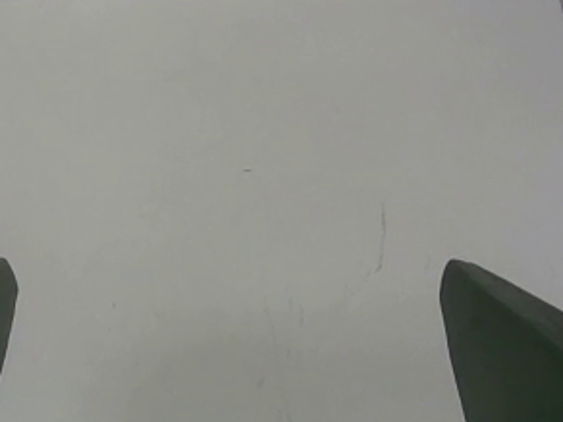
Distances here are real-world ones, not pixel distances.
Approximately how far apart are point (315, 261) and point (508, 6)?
24.4 cm

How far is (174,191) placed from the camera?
491 millimetres

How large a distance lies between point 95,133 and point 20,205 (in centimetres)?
7.2

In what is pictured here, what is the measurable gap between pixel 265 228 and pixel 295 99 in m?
0.10

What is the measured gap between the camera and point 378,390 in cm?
42.1

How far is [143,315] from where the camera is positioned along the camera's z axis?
1.479 feet

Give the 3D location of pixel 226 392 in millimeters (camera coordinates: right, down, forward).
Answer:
(-32, 101, 425)

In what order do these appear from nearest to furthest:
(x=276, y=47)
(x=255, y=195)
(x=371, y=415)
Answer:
(x=371, y=415)
(x=255, y=195)
(x=276, y=47)

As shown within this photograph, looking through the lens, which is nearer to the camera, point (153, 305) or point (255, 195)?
point (153, 305)

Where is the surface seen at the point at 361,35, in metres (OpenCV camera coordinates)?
(0.057, -0.127, 0.546)

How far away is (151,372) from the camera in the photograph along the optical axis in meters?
0.43

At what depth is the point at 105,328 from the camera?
44.8cm

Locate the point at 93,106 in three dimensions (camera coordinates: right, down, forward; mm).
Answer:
(-136, -75, 532)

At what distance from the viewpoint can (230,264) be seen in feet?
1.52

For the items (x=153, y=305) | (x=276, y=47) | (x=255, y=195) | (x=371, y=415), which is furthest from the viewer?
(x=276, y=47)

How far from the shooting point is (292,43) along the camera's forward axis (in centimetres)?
54.7

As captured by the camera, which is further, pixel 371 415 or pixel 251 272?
pixel 251 272

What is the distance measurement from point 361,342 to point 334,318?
20 mm

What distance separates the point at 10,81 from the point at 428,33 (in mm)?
310

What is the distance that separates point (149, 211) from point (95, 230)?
3.7 centimetres

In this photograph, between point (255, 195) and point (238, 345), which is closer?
point (238, 345)

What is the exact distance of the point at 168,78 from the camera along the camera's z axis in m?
0.54

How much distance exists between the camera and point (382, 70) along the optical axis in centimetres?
52.8
